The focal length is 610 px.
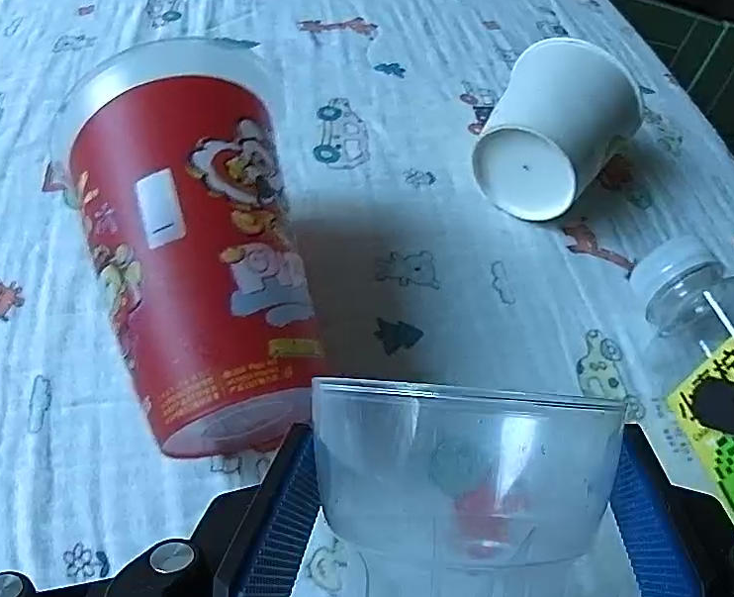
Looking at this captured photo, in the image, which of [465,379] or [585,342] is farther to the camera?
[585,342]

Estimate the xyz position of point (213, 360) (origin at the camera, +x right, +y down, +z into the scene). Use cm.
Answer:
(-4.0, 1.6, 15.6)

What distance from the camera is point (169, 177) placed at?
0.17 meters

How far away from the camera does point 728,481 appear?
20.1 cm

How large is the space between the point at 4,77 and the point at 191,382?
0.26m

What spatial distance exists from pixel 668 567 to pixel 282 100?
0.961ft

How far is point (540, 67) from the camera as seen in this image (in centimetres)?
28.3

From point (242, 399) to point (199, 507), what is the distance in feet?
0.19

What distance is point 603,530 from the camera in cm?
20.1

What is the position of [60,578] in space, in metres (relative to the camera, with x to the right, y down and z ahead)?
(-0.101, 0.088, 0.163)

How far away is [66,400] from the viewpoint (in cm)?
19.9

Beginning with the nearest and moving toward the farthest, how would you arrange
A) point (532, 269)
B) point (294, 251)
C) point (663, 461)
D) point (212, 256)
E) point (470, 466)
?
point (470, 466) → point (212, 256) → point (294, 251) → point (663, 461) → point (532, 269)

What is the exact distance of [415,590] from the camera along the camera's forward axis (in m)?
0.09

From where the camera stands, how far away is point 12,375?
20.0cm

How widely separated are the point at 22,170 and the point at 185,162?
144mm

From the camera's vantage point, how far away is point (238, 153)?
0.599 feet

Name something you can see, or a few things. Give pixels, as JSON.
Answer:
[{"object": "clear cup", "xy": [467, 515]}]

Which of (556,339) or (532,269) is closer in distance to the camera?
(556,339)
